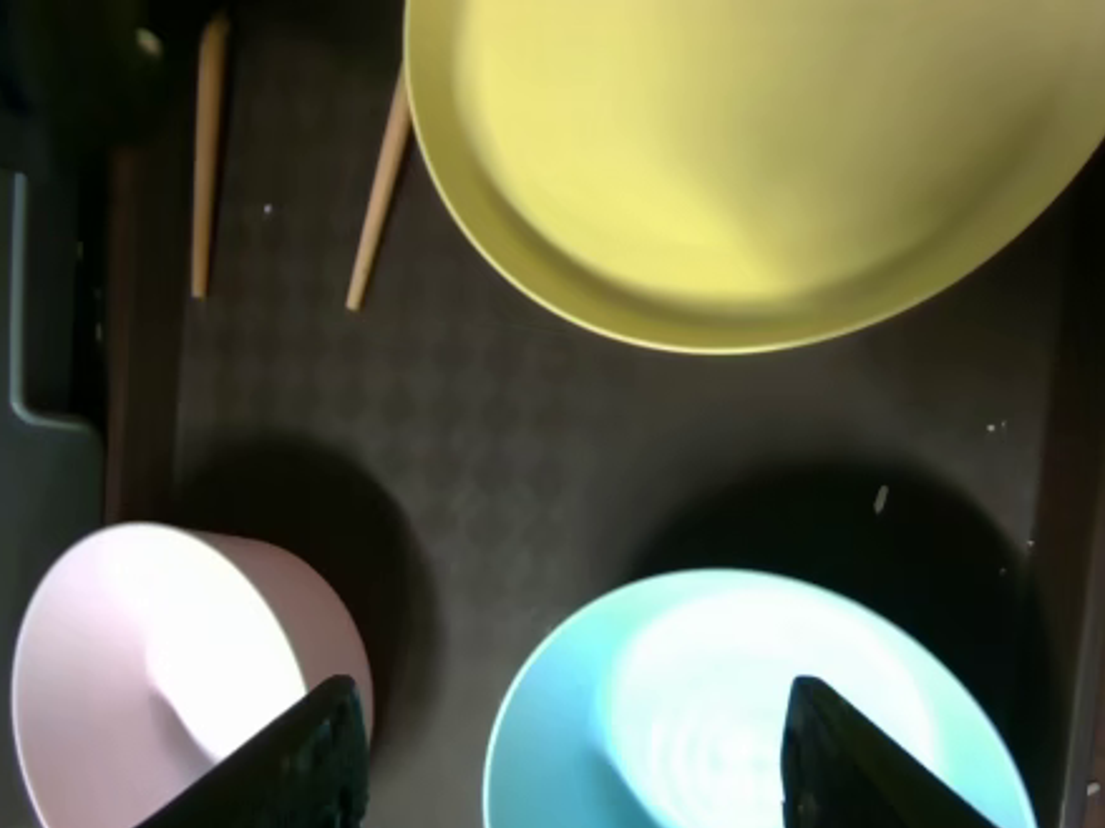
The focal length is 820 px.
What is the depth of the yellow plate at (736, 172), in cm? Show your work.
Physical span ≈ 15.8 cm
Edges: (434, 176), (1071, 176)
Span in pixels = 1071 − 434 = 637 px
Distance = focal length × physical span / span in pixels = 820 × 15.8 / 637 = 20.3 cm
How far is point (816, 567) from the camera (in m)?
0.213
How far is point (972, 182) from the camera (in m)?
0.191
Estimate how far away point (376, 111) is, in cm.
25.9
